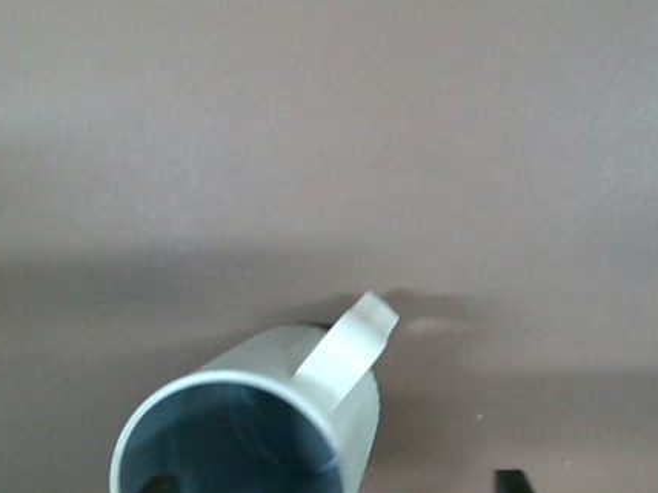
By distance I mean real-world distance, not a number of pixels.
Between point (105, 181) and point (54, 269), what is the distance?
5.3 cm

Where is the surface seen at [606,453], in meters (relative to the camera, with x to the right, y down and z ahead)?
(0.127, 0.095, 0.259)

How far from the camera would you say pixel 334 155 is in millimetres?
275

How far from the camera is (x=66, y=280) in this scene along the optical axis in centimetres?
31.0

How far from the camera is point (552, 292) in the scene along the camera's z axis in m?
0.259

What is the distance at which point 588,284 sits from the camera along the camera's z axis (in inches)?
10.06

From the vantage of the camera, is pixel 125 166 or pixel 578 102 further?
pixel 125 166

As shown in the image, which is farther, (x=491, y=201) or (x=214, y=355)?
(x=214, y=355)

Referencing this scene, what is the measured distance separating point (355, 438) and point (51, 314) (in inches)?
7.29

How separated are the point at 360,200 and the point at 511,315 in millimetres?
87

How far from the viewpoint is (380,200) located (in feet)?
0.892

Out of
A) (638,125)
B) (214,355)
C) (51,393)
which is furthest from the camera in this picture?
(51,393)

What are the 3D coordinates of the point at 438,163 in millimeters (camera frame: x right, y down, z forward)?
(50, -37, 266)

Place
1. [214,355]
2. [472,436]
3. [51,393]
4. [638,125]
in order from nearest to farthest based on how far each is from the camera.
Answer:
1. [638,125]
2. [472,436]
3. [214,355]
4. [51,393]

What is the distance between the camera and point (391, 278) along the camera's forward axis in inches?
10.79

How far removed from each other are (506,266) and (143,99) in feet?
0.614

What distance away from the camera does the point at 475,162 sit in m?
0.262

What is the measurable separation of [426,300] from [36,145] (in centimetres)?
20.6

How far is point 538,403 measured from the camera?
26.4 cm

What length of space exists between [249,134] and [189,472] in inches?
5.89

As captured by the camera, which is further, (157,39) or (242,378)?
(157,39)

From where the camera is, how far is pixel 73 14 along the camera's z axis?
29.6 centimetres

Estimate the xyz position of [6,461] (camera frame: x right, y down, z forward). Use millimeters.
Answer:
(-171, 115, 327)
